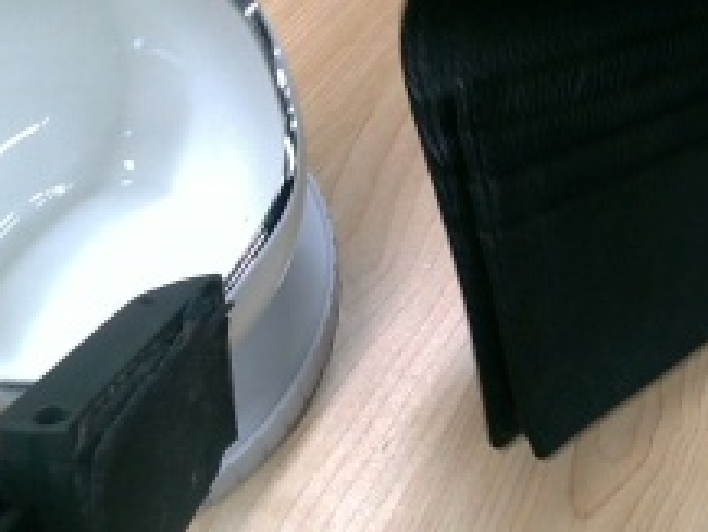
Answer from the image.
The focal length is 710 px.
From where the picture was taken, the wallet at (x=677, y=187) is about 186 mm away.
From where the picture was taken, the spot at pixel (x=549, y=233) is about 167 mm away.
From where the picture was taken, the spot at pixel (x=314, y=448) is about 211 mm away.
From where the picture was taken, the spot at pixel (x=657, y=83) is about 176 mm away.
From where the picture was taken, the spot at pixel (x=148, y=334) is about 83 mm away.
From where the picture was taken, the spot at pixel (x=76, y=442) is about 67 mm away.
